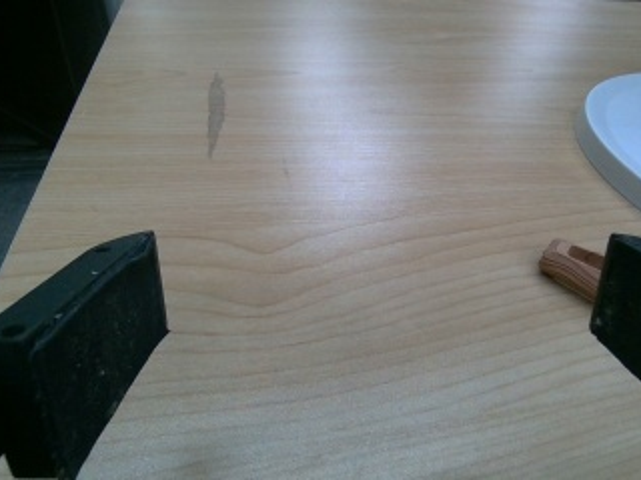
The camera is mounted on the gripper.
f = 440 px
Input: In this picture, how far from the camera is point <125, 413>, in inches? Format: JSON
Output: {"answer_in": 4.7}
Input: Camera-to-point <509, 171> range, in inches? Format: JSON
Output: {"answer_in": 8.6}
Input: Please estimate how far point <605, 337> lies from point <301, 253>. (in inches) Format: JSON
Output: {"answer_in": 4.1}
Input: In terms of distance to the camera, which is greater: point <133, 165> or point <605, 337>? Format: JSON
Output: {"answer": "point <133, 165>"}
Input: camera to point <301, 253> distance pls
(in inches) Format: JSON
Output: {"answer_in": 6.6}
